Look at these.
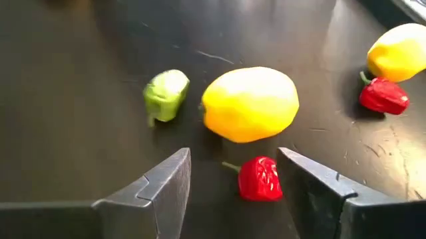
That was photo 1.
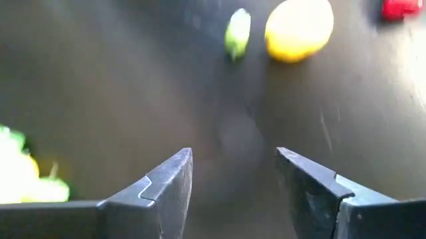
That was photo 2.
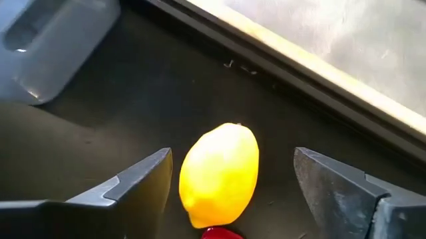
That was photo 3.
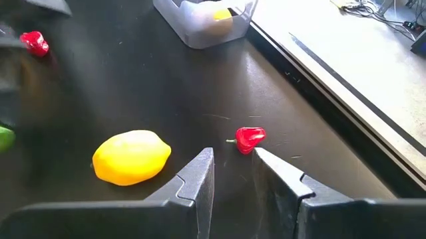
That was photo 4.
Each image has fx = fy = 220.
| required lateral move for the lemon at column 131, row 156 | left |
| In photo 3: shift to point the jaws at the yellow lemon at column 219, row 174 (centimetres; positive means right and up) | [-0.9, -1.5] |
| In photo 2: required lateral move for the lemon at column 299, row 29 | right |
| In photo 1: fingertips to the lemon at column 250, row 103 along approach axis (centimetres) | 2.5 |
